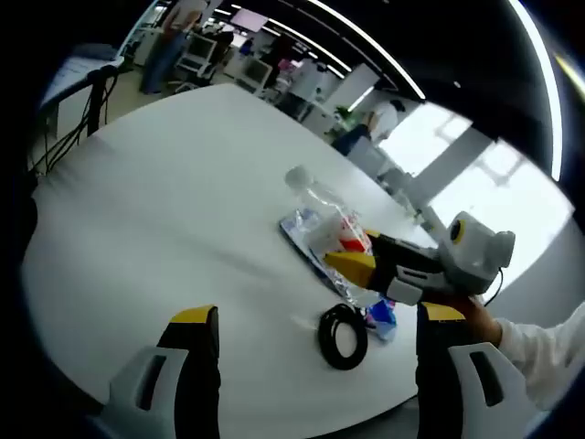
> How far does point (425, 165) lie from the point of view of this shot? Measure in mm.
2948 millimeters
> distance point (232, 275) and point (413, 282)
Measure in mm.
206 millimeters
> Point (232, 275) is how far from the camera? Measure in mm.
226 millimeters
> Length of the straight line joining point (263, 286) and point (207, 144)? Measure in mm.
320 millimeters
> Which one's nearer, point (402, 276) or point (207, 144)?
Point (402, 276)
